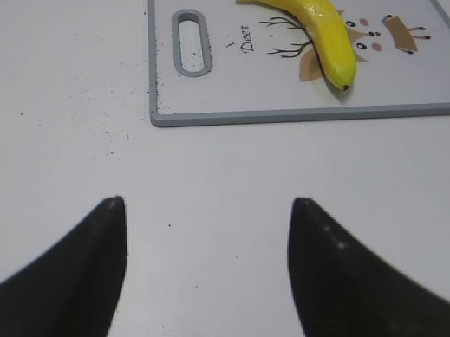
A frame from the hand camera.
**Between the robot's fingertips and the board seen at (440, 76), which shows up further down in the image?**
the robot's fingertips

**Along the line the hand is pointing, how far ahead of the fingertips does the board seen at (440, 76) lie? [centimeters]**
33.7

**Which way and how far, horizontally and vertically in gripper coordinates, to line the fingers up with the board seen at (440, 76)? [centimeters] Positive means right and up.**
+24.9, -4.5

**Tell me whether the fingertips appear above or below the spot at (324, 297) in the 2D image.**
above

